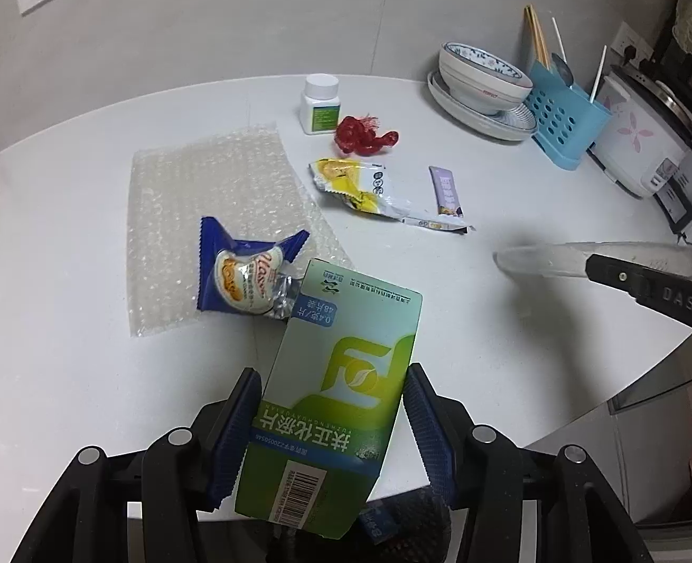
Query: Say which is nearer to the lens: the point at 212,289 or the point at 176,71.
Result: point at 212,289
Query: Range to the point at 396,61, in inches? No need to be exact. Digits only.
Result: 17
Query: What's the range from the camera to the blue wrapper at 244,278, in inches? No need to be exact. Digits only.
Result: 8
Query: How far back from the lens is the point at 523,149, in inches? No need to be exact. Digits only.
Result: 17
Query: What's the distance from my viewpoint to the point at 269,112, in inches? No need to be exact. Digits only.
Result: 14
